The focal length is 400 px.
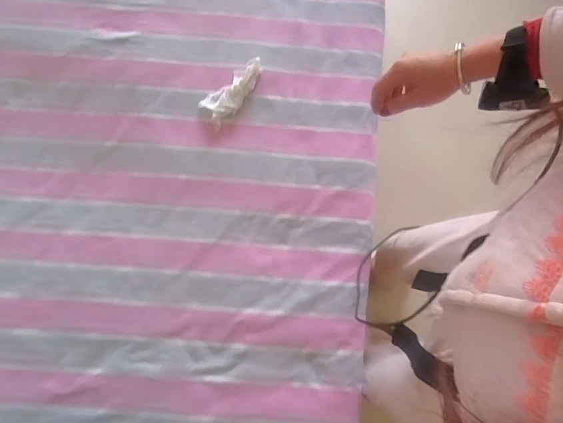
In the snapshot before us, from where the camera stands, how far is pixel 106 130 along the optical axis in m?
0.83

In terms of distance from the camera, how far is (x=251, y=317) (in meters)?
0.76

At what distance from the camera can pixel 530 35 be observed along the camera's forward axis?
16.01 inches

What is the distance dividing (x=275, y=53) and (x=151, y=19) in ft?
0.96

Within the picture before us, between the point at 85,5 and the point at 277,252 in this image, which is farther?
the point at 85,5

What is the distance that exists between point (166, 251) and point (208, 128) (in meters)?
0.27

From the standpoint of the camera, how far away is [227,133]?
33.06 inches

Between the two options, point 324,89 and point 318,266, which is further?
point 324,89

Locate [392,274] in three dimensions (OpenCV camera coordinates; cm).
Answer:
(33.7, 19.1, 120.5)

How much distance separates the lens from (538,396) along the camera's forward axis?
17.7 cm

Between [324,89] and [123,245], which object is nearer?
[123,245]

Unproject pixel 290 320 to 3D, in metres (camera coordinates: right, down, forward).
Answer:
(0.018, 0.209, 0.765)

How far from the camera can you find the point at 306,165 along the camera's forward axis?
833 mm

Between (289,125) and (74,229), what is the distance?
0.48 metres

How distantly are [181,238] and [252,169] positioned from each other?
0.20 m

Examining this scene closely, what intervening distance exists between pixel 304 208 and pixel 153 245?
0.31 metres

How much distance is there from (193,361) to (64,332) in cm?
24.6

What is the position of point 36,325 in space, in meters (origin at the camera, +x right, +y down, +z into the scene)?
(-0.459, 0.213, 0.749)

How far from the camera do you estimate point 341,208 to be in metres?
0.82

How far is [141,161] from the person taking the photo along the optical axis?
0.82m

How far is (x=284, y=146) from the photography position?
2.770ft
